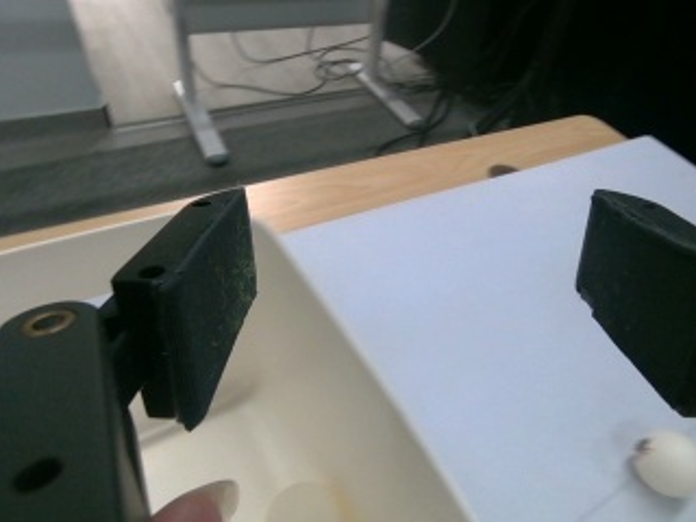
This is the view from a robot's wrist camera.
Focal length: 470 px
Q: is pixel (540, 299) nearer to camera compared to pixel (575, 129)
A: yes
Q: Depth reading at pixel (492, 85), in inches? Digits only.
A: 73.8
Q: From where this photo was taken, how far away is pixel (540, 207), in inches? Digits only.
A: 19.5
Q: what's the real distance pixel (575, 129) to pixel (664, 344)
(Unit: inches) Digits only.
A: 27.5
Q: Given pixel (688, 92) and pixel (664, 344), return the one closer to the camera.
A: pixel (664, 344)
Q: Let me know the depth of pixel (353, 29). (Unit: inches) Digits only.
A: 103.6
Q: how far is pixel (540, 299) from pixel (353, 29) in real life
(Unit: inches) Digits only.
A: 102.3
